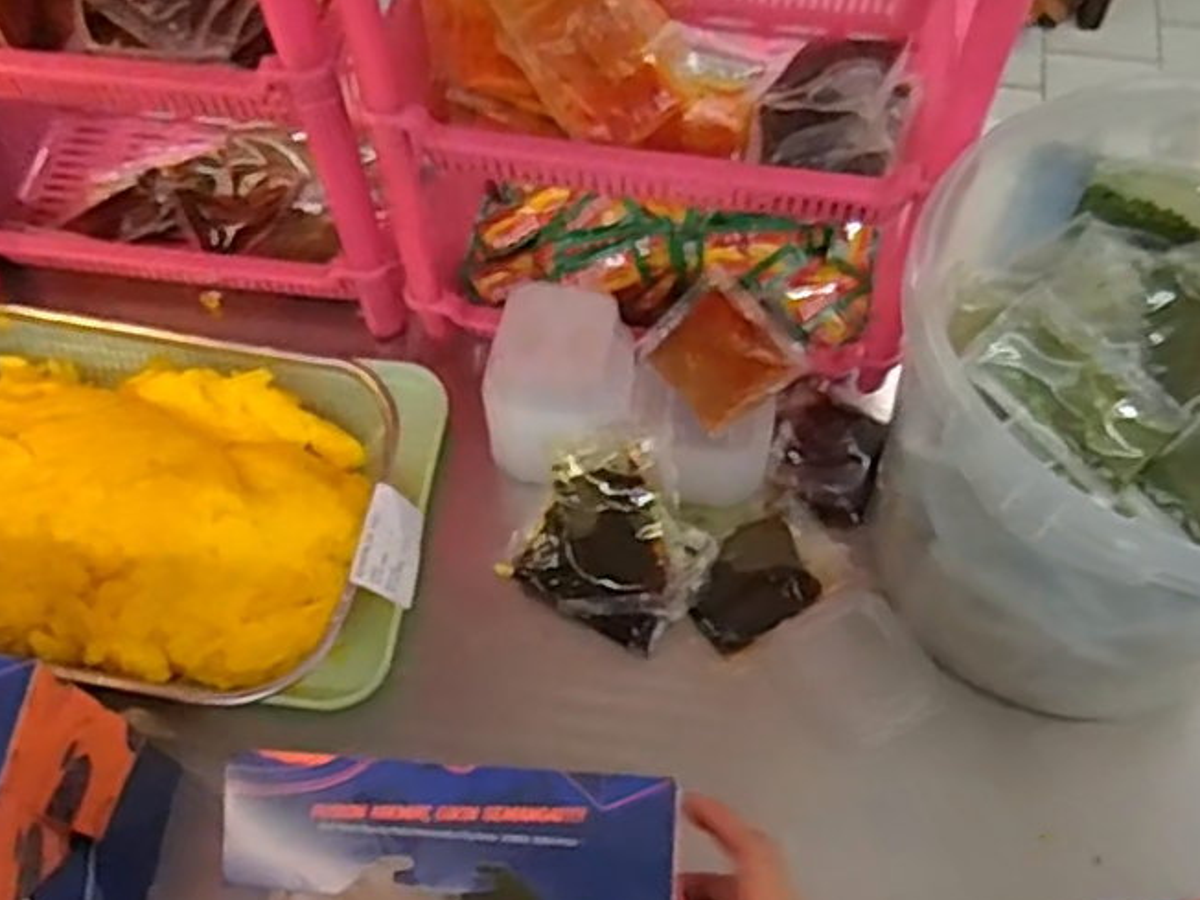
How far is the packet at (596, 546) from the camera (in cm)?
62.8
